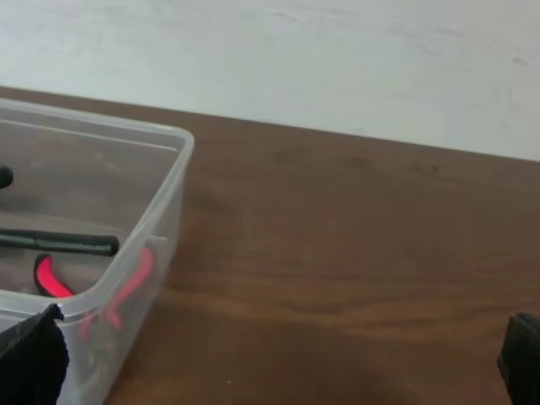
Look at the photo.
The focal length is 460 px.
side shift to align with the box at (96, 164): Left by 0.145m
the box at (96, 164) approach-axis distance ahead of gripper: 0.260m
